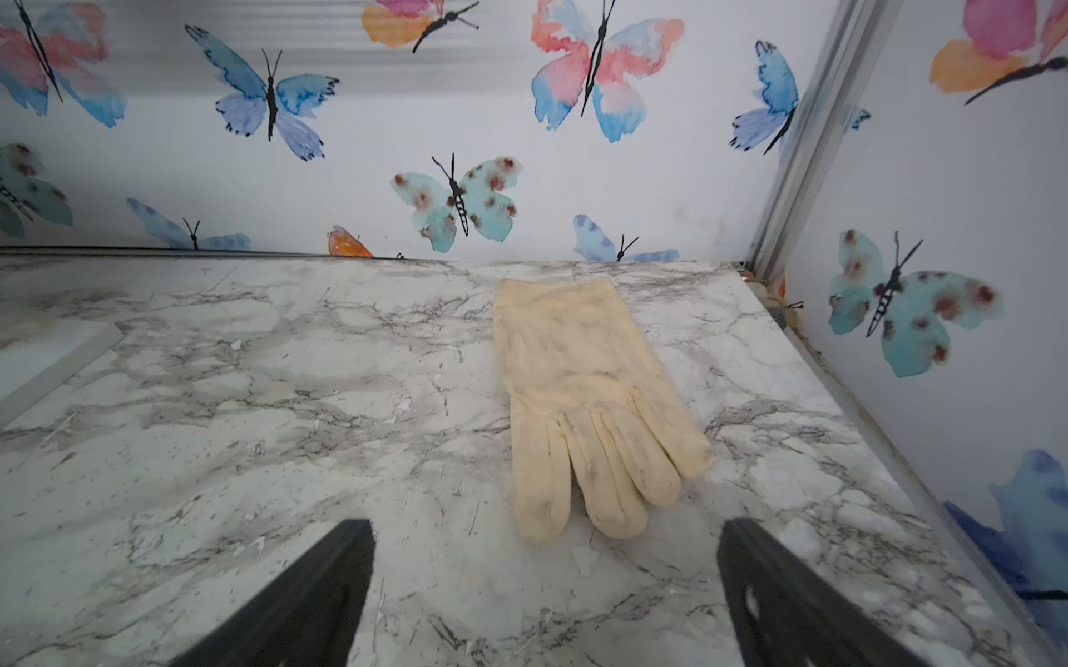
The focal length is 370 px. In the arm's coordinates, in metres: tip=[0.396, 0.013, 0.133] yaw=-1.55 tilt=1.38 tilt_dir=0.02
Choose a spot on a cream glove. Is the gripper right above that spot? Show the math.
Cream glove: pixel (577, 376)
Going straight down, the gripper lands: below the picture
Error right in the picture ≈ 0.032 m
Error up in the picture ≈ 0.170 m
Picture right, in the arm's axes = (cos(yaw), sin(yaw)) = (cos(-1.55), sin(-1.55)) = (0.021, -1.000)
Picture up, in the arm's axes = (-sin(yaw), cos(yaw)) = (1.000, 0.021)
Move = error right × picture right + error up × picture up = 0.032 × (0.021, -1.000) + 0.170 × (1.000, 0.021) = (0.171, -0.028) m
New position = tip + move = (0.396, 0.013) + (0.171, -0.028) = (0.567, -0.015) m
Length of the move = √(0.171² + (-0.028)²) = 0.173 m
Lined up (within 0.02 m)? 0.173 ≥ 0.02, so no
